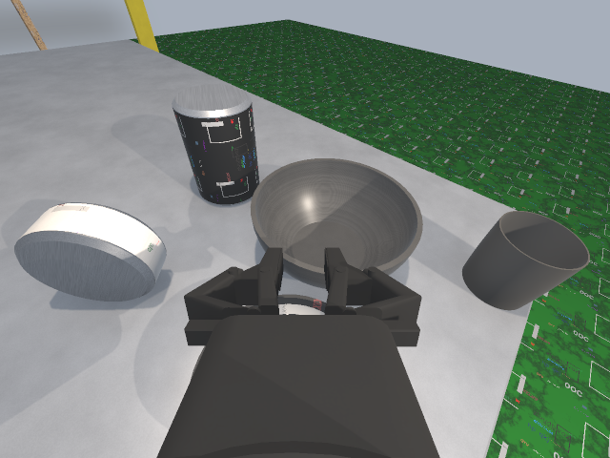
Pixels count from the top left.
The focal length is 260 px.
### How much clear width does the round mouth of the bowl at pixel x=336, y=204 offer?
about 13.7 centimeters

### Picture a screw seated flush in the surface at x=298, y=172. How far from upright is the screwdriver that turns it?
about 83°

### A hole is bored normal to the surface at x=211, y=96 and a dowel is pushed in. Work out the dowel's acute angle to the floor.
about 90°

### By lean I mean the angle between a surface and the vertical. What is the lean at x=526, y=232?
about 1°

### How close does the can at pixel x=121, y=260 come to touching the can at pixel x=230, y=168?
about 8.9 centimeters

